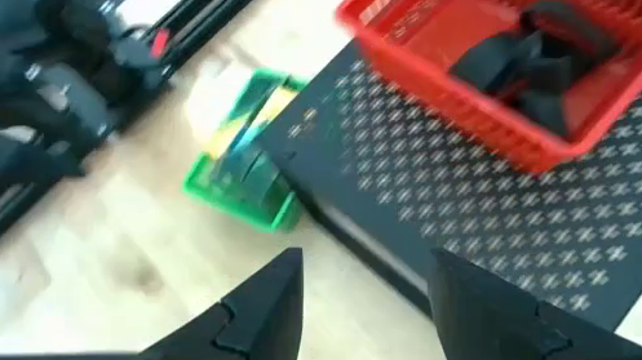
Depth to the red basket at (527,43), please. I need it in centimeters.
22.8 cm
Depth to the point at (72,147), please. I need it in centimeters.
33.9 cm
Depth to the point at (309,85), please. I need it in centimeters.
30.0 cm
Depth to the point at (481,8), please. I need it in centimeters.
28.9 cm
Depth to the point at (388,129), please. I need it in centimeters.
26.7 cm
